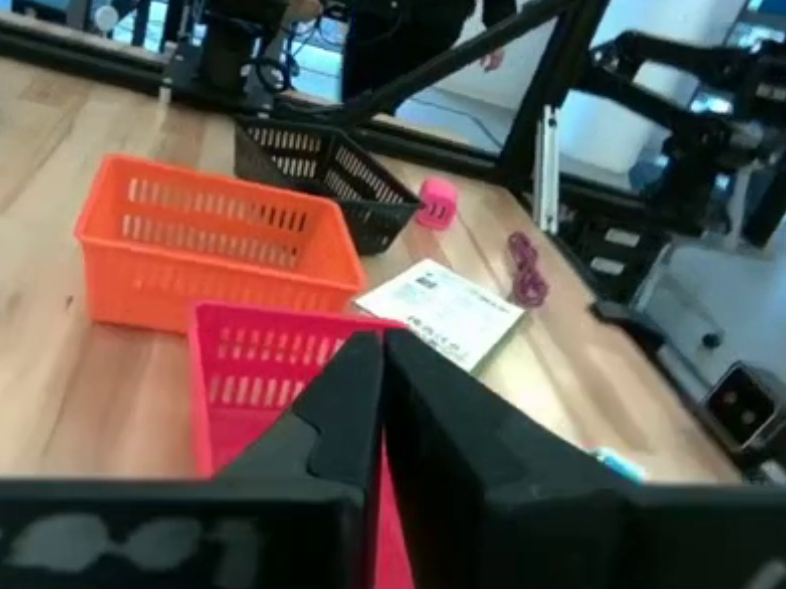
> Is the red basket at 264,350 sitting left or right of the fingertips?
Left, that's it.
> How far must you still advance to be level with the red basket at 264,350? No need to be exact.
Roughly 18 centimetres.
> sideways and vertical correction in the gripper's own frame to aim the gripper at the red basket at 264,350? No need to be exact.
It's 4 centimetres left and 10 centimetres down in the gripper's frame.
